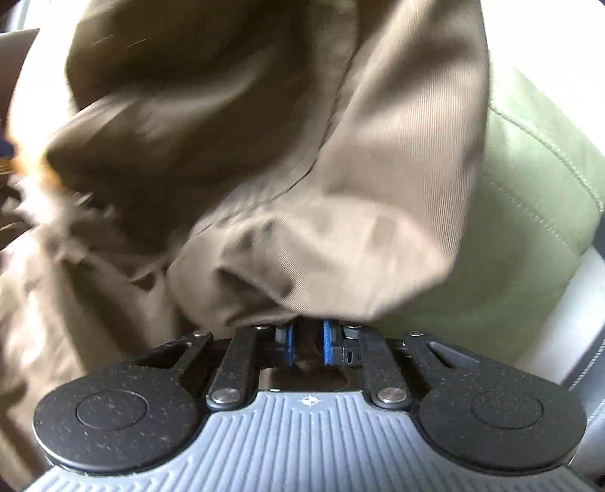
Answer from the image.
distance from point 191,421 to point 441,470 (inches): 1.9
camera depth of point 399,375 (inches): 2.5
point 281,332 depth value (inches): 3.9
